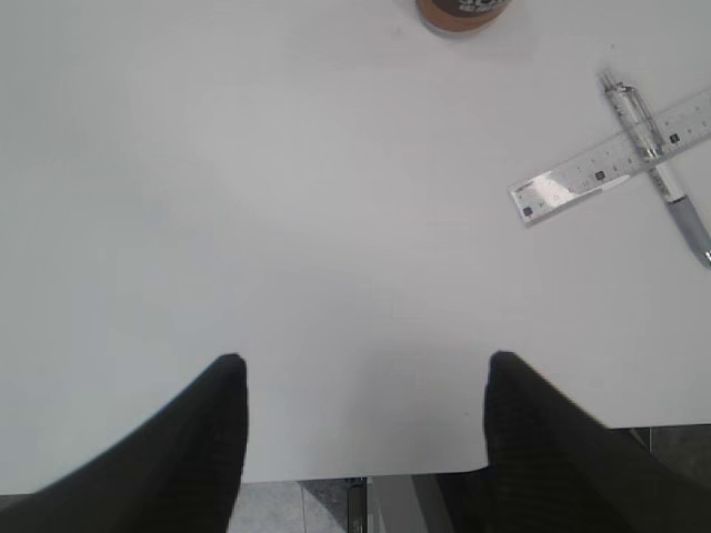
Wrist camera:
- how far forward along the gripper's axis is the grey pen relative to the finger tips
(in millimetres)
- Approximately 253 millimeters.
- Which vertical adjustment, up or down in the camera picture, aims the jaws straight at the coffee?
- Up.
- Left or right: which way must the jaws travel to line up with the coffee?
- Right.
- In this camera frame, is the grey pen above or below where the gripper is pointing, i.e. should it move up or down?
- Up.
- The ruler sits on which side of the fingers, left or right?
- Right.
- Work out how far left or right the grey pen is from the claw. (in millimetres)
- Right by 174 millimeters.
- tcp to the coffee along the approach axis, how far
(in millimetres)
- Approximately 241 millimeters.
